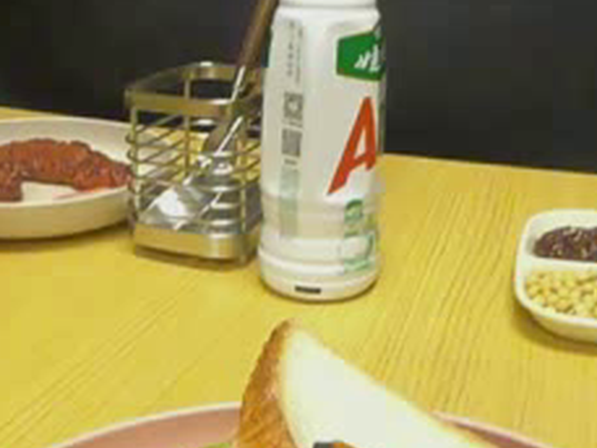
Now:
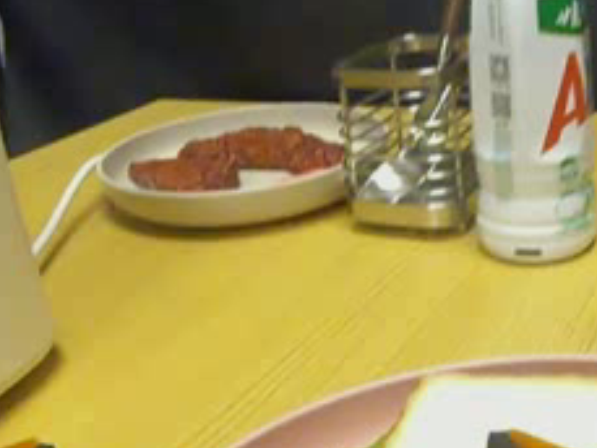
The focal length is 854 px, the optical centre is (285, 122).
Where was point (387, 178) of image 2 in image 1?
[170, 204]
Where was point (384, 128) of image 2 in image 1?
[171, 154]
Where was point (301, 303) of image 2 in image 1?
[70, 326]
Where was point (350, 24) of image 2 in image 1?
[143, 45]
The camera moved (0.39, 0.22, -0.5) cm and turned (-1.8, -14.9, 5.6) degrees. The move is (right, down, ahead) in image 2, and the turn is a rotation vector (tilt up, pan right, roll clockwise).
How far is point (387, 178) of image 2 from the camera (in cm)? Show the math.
In image 1: (170, 204)
Lens distortion: too large to triangulate
Depth: about 46.7 cm
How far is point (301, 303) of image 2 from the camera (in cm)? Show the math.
In image 1: (70, 326)
Lens distortion: too large to triangulate
Depth: about 39.2 cm
